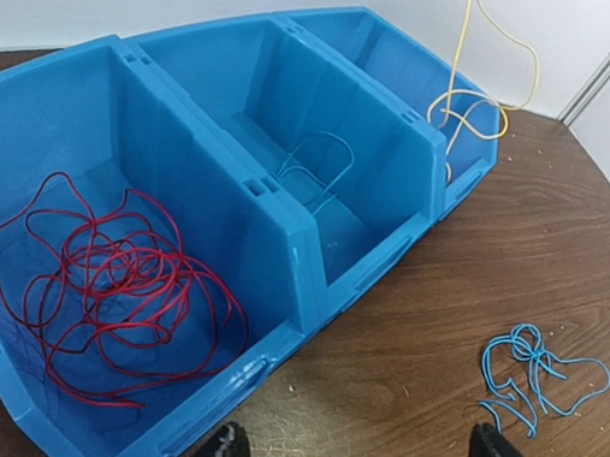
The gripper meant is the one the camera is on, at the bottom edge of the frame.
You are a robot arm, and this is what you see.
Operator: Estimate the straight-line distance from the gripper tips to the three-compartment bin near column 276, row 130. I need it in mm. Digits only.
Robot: 343
